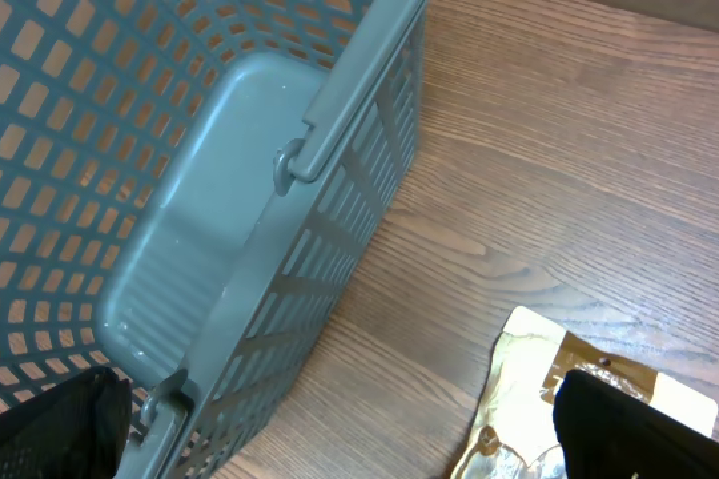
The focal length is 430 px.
(1) Estimate the straight-line distance from the gripper tips to the snack pouch near (522, 386). Measure in centimeters. Roughly is fine.
Solution: about 30cm
